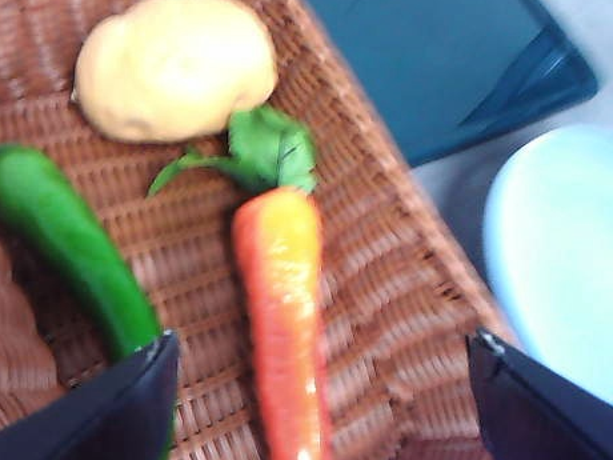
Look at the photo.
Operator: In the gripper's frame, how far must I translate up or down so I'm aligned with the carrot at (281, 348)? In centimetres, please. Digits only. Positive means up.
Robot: -6.5
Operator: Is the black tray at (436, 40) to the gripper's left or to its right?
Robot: right
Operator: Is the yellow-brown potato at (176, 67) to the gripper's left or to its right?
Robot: left
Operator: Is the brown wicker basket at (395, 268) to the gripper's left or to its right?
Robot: right
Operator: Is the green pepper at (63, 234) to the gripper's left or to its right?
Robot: left
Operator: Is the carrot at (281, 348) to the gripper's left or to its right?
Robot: left
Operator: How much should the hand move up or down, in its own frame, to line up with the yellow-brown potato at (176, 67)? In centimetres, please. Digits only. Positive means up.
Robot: 4.5
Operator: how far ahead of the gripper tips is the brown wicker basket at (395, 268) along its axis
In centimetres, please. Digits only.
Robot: 15.3
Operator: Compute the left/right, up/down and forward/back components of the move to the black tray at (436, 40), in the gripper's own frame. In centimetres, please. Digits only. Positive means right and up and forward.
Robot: (7.9, 4.5, 35.2)
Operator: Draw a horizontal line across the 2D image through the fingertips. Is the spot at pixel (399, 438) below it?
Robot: yes
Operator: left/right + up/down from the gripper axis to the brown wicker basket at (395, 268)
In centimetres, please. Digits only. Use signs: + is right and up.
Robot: (3.1, -4.5)
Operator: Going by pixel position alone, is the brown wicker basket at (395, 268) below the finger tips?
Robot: no
